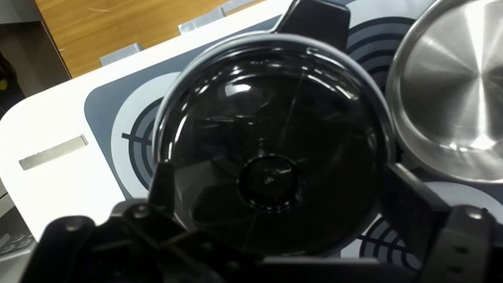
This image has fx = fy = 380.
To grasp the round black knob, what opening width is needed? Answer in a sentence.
Edge to edge, the round black knob spans 26 millimeters.
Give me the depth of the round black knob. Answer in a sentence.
Looking through the camera, the round black knob is about 166 millimeters away.
